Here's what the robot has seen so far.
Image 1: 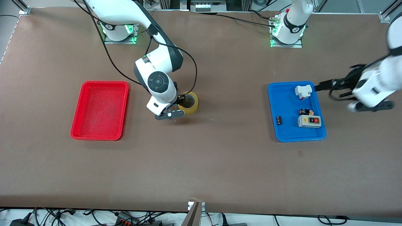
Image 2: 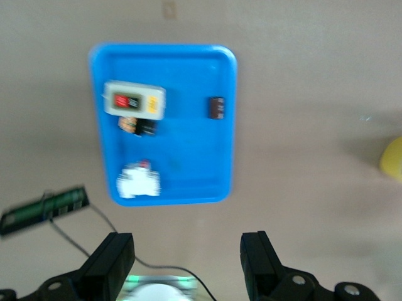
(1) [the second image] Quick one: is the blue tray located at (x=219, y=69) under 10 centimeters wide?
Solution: no
